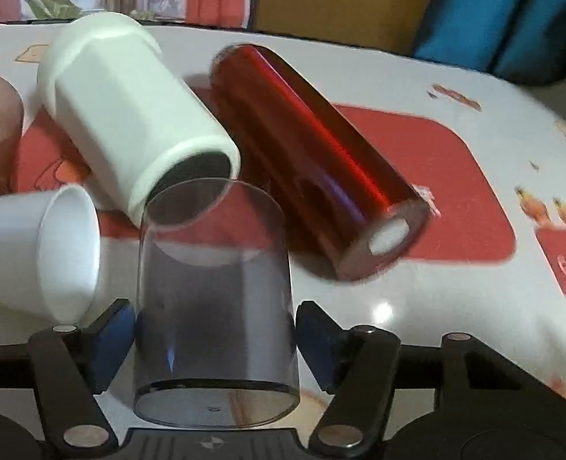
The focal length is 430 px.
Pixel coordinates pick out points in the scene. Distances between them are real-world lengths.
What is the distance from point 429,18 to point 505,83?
5.72 inches

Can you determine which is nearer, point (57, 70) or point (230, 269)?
point (230, 269)

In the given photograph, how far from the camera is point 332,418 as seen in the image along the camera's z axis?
0.227 feet

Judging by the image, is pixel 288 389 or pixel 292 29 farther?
pixel 292 29

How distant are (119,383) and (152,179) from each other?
9.7cm

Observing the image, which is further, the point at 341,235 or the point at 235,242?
the point at 341,235

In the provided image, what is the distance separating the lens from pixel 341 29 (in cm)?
58.6

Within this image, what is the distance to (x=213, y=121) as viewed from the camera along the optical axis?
217 mm

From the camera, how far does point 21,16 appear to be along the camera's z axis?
0.551 meters

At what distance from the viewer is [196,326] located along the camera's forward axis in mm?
121

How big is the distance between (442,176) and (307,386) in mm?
220

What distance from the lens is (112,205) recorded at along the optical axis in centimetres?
24.2

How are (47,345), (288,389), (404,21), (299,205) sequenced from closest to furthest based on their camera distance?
(47,345) → (288,389) → (299,205) → (404,21)

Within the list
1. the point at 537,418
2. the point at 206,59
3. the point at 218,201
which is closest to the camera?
the point at 537,418

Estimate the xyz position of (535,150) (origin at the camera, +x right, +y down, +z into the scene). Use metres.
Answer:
(0.283, -0.081, 0.414)

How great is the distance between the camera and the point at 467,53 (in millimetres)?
519

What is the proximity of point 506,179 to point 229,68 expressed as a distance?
0.263m

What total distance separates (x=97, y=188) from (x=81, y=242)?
0.237ft

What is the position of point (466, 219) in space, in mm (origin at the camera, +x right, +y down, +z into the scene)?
(141, -7, 308)

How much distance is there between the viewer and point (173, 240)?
0.139 metres

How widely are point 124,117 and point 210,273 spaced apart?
0.115m

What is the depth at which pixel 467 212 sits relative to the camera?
314mm

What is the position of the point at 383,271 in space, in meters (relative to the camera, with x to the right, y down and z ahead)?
(0.061, 0.025, 0.256)
